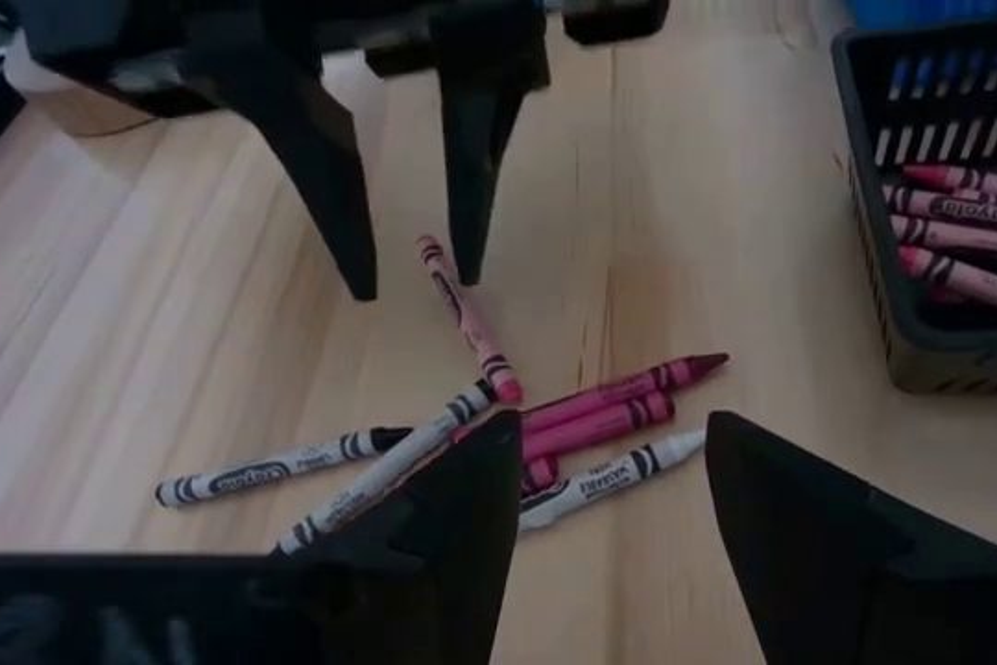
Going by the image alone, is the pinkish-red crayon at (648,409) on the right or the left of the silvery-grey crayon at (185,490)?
right
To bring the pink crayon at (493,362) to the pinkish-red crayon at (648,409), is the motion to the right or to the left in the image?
right
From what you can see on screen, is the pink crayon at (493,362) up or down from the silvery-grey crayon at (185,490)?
up
